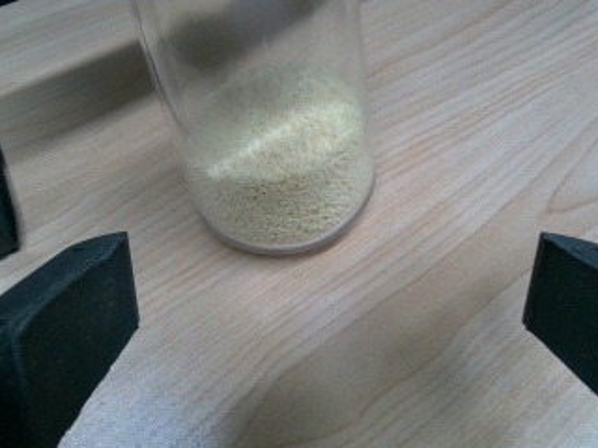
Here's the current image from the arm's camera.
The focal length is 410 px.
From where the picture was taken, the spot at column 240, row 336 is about 11.7 cm away.
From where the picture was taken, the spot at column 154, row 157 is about 17.6 cm away.
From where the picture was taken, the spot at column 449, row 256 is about 12.8 cm away.
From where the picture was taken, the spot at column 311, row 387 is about 10.6 cm away.
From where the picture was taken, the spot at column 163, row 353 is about 11.5 cm away.
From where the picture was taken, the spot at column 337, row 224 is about 13.3 cm away.
